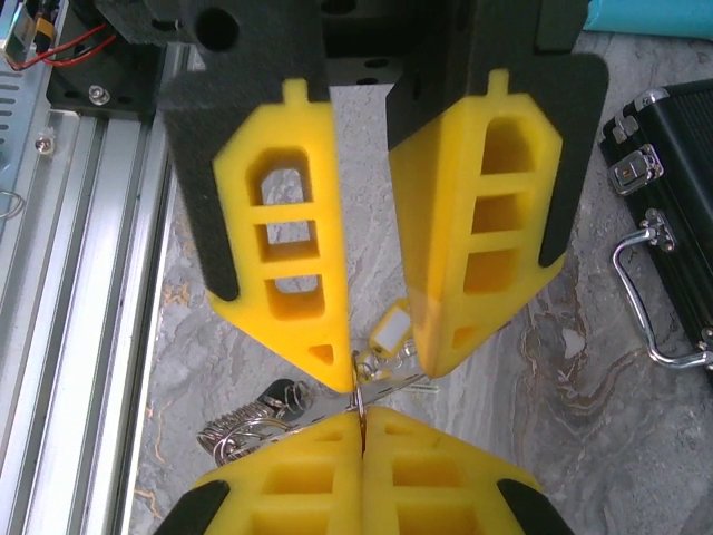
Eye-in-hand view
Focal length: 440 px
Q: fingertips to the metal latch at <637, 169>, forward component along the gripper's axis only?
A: Projected onto the approach axis, the distance from the fingertips to the metal latch at <637, 169> comes to 10.2 inches.
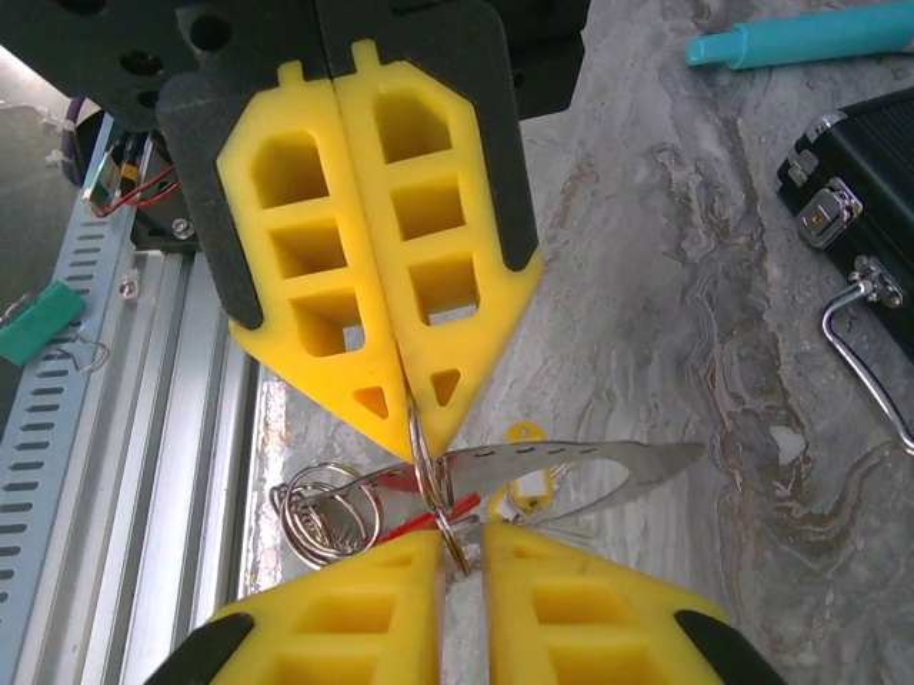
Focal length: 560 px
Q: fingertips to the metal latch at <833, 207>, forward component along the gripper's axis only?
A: Projected onto the approach axis, the distance from the fingertips to the metal latch at <833, 207> comes to 10.2 inches.
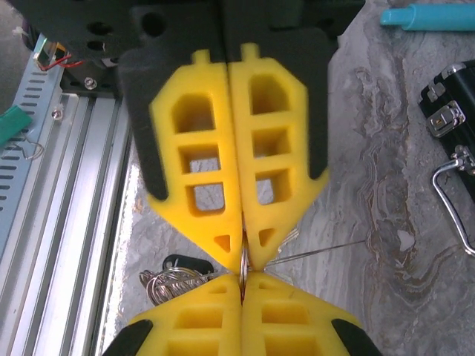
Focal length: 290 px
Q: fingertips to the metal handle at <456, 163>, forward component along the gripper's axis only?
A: Projected onto the approach axis, the distance from the fingertips to the metal handle at <456, 163> comes to 8.4 inches.
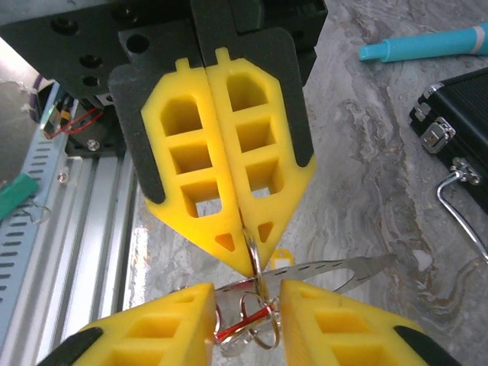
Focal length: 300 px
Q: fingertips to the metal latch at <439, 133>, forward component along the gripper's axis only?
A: Projected onto the approach axis, the distance from the fingertips to the metal latch at <439, 133> comes to 9.9 inches.
